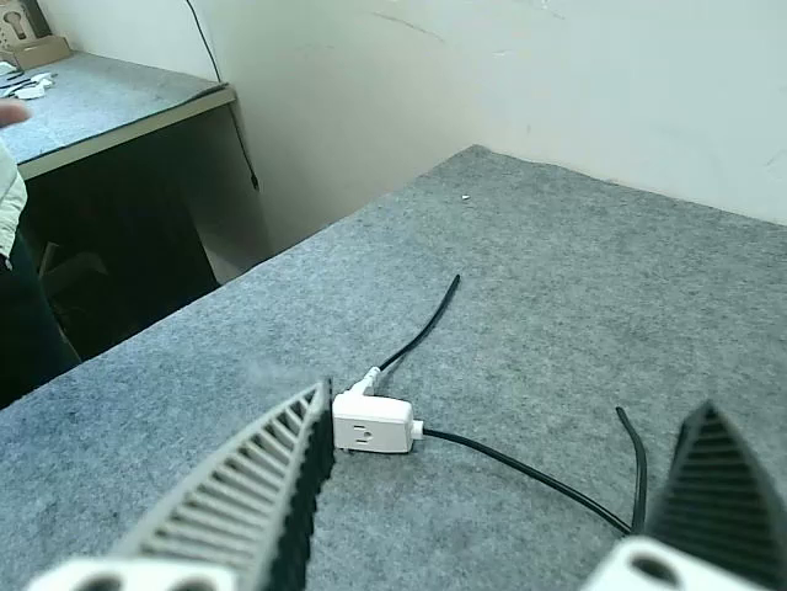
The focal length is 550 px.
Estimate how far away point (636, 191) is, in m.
0.529
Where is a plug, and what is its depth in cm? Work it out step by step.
Position in the image: (370, 424)
Endpoints: (374, 451), (379, 398)
Size in the image = √((379 − 374)² + (451 − 398)²) = 53 px
Physical size ≈ 3.1 cm
Distance from the camera = focal length × physical size ÷ size in the image = 550 × 3.1 ÷ 53 = 32.2 cm
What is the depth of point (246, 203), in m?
1.270
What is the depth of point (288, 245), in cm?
122.4
